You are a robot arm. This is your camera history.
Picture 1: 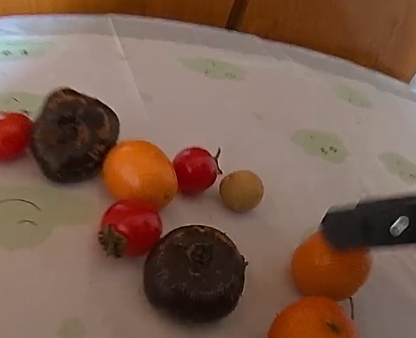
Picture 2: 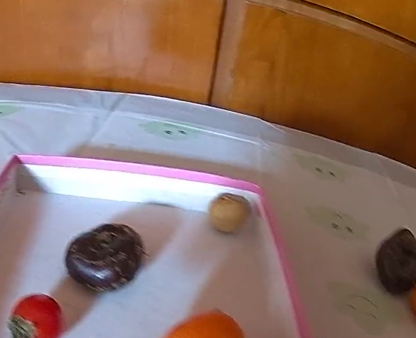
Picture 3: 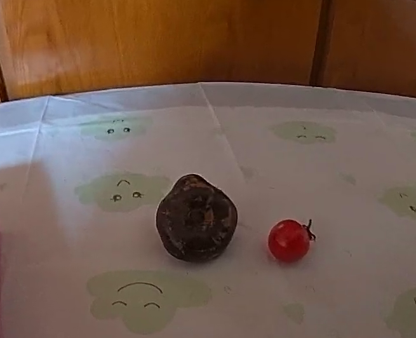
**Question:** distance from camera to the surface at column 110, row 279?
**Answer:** 21.0 cm

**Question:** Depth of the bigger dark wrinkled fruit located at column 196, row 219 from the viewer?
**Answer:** 22.3 cm

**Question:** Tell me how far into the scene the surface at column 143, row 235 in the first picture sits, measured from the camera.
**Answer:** 16.6 cm

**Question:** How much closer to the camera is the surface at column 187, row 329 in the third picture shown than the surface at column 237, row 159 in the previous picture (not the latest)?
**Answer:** 19.9 cm

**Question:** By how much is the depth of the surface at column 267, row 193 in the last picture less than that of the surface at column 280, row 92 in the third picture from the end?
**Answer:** 8.3 cm

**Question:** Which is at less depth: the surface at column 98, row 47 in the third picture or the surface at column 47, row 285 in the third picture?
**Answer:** the surface at column 47, row 285 in the third picture

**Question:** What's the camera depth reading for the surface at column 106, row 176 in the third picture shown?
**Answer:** 28.9 cm

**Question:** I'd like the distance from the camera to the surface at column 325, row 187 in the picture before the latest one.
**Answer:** 38.4 cm

